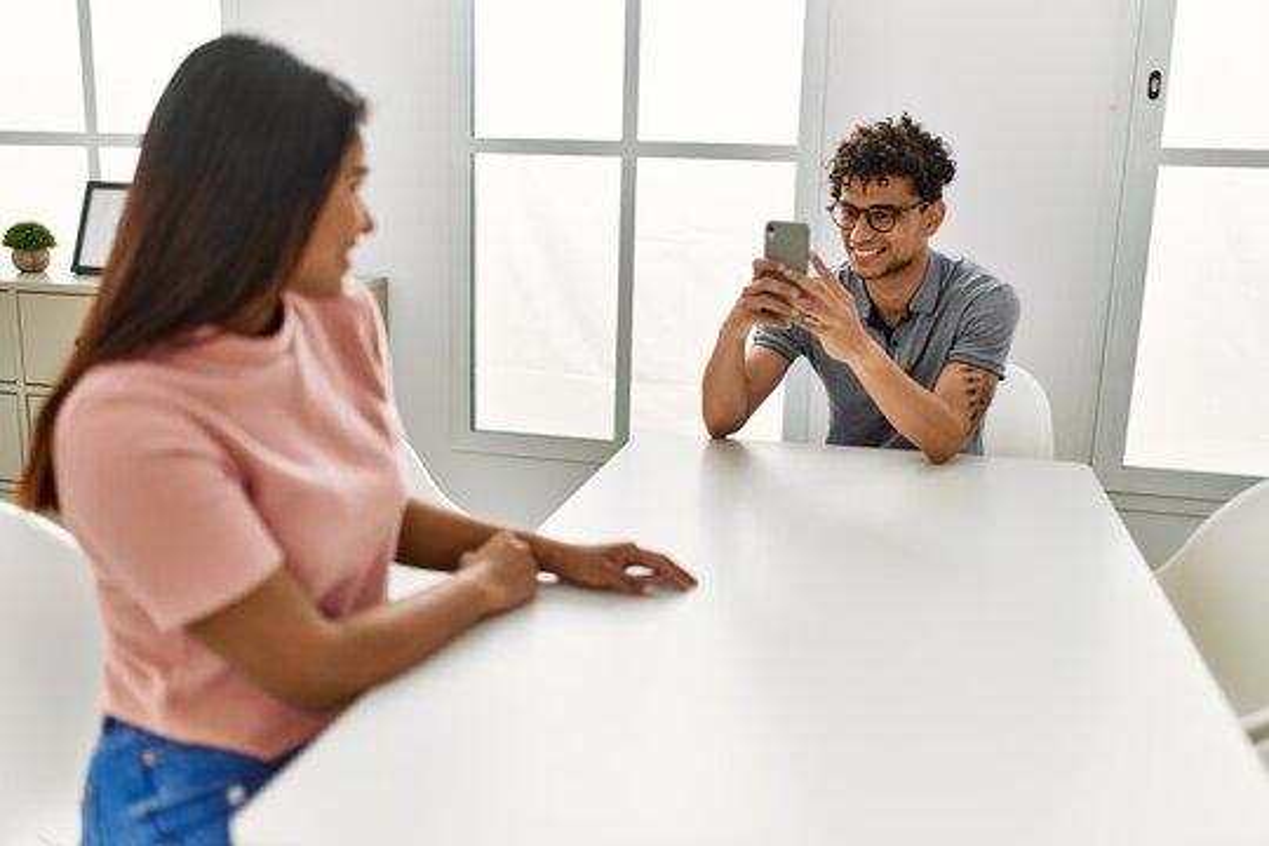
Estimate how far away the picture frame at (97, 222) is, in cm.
330.3
